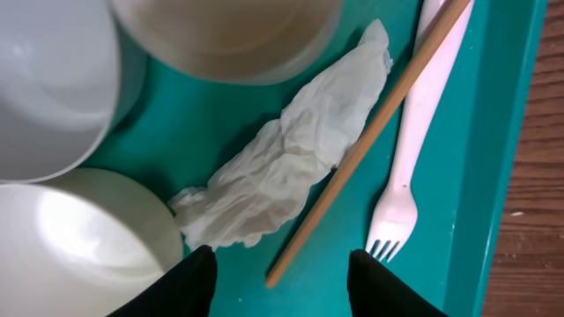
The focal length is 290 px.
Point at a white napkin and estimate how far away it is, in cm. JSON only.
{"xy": [253, 197], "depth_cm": 15.5}
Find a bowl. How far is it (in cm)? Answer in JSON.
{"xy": [91, 241], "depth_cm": 18.7}
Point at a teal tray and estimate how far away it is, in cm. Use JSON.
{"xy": [195, 120], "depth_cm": 15.7}
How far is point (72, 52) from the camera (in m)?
0.144
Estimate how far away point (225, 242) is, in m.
0.163
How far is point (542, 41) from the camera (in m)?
0.137
